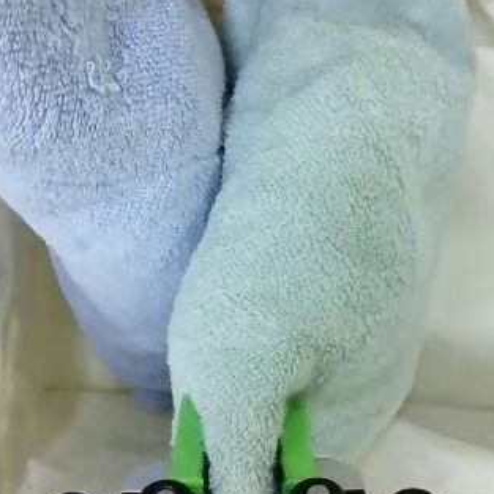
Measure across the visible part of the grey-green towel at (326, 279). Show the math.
Real span ~ 6.5 cm
Opposite edges: (192, 257), (427, 297)
Apparent span = sqrt((427 - 192)**2 + (297 - 257)**2) = 238 px
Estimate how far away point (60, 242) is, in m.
0.170
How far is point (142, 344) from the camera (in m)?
0.222
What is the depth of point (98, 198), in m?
0.155
